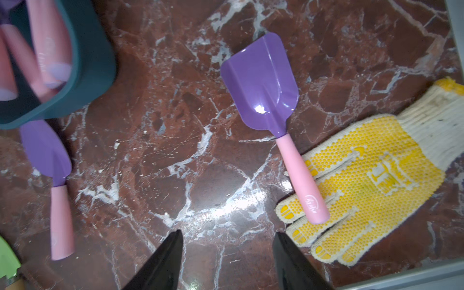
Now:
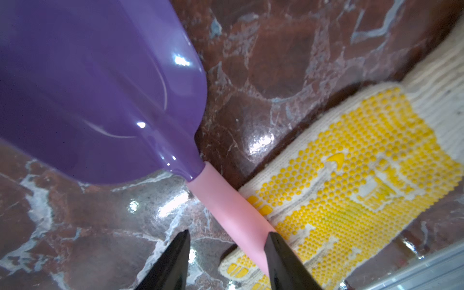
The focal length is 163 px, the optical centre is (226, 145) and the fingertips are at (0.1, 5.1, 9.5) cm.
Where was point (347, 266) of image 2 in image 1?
[364, 234]
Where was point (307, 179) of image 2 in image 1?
[340, 156]
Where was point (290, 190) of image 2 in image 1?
[330, 160]
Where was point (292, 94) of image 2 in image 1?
[338, 112]
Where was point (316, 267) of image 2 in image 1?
[341, 227]
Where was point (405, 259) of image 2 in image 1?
[418, 258]
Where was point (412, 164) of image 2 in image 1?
[409, 165]
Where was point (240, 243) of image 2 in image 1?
[297, 187]
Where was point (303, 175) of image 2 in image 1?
[339, 152]
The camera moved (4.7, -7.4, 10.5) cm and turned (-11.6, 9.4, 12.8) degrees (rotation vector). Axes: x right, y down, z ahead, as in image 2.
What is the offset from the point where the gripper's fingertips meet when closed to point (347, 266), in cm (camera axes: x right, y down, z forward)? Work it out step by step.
Match in image 1: (364, 234)
Lens distortion: small
Without the rotation = (364, 234) rotated by (11.6, -9.4, -12.8) degrees = (327, 164)
Parallax in y = 164 - 266 = -102 px
Pixels from centre = 164 - 145 = 19 px
Depth = (focal length * move down - pixels from centre * move ahead) / parallax = (163 * (-7.4) - 19 * 10.5) / (-102) = (-1206.2 - 199.5) / (-102) = -1405.7 / (-102) = 13.8 cm
Right of the camera ~ 10.2 cm
Down from the camera ~ 9.6 cm
Offset = (right, down, depth) - fingertips = (10.2, 9.6, 13.8) - (0.1, 5.1, 9.5) = (10.1, 4.5, 4.3) cm
Between the fingers? no
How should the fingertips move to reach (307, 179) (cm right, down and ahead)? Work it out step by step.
Match in image 1: (340, 156)
Lens distortion: small
Without the rotation = (340, 156) rotated by (11.6, -9.4, -12.8) degrees = (302, 103)
Parallax in y = 103 - 179 = -76 px
Pixels from centre = 103 - 145 = -42 px
Depth = (focal length * move down - pixels from centre * move ahead) / parallax = (163 * (-7.4) - (-42) * 10.5) / (-76) = (-1206.2 - (-441)) / (-76) = -765.2 / (-76) = 10.1 cm
Right of the camera = (x - centre x) * depth / focal length = (307 - 226) * 10.1 / 163 = 5.0 cm
Down from the camera = (y - centre y) * depth / focal length = (179 - 145) * 10.1 / 163 = 2.1 cm
Offset = (right, down, depth) - fingertips = (5.0, 2.1, 10.1) - (0.1, 5.1, 9.5) = (4.9, -3.0, 0.6) cm
Between the fingers? no
